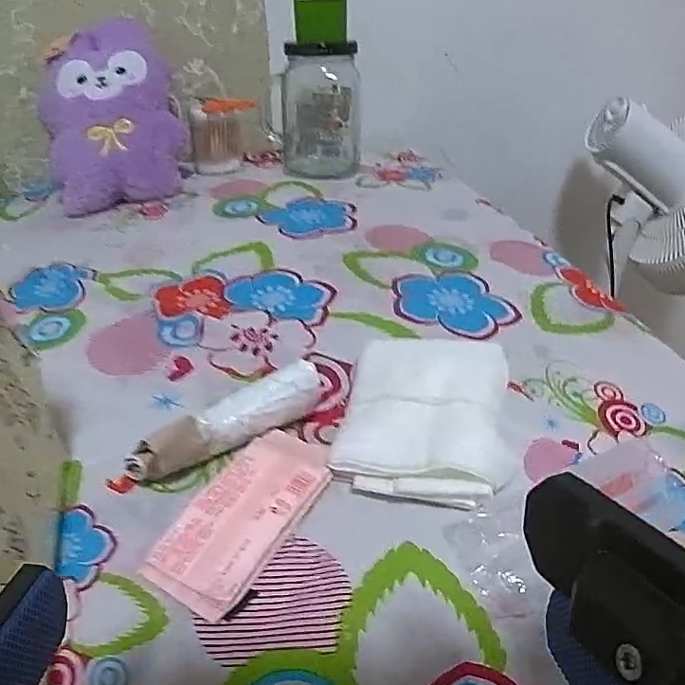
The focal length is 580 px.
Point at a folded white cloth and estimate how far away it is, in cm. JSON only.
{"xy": [424, 421], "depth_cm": 24.5}
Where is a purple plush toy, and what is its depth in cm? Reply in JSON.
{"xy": [108, 116], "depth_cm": 49.3}
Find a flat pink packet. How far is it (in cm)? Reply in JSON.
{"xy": [241, 539], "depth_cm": 21.8}
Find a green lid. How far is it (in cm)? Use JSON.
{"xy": [320, 22], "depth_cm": 47.6}
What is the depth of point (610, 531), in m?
0.07
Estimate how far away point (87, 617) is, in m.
0.20
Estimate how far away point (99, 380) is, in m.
0.32
